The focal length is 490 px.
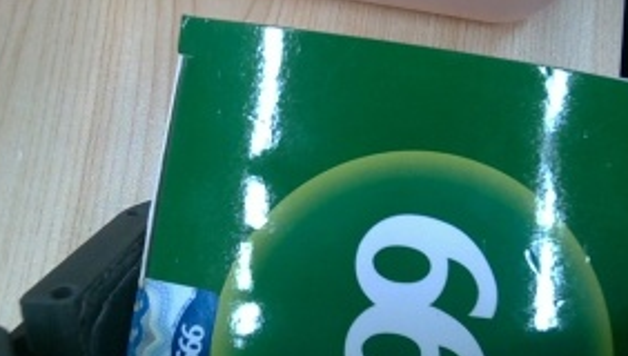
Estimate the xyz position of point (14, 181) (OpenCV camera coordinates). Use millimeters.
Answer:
(-87, 1, 144)

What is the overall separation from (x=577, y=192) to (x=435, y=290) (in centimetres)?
2.6

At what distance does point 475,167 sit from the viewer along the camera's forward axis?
72 millimetres

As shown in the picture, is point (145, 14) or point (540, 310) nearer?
point (540, 310)

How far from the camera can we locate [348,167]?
0.073 m

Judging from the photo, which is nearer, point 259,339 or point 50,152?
point 259,339

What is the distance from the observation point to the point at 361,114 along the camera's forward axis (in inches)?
2.90

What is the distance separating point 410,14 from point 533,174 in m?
0.097

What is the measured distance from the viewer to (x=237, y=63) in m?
0.075

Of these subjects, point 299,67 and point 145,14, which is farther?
point 145,14

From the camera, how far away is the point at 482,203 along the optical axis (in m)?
0.071

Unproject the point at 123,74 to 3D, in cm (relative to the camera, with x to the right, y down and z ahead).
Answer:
(-5.7, -3.1, 14.9)

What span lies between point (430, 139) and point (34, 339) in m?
0.062

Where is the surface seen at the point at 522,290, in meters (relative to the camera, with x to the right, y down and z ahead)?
(0.031, 0.017, 0.070)

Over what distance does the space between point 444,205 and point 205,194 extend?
3.6 centimetres

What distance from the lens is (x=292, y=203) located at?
73 millimetres

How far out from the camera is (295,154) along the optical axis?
74 mm

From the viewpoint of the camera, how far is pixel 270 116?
74mm

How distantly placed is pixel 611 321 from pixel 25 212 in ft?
0.484

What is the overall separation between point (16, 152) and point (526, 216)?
14.1cm

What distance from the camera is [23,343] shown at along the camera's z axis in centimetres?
6.6
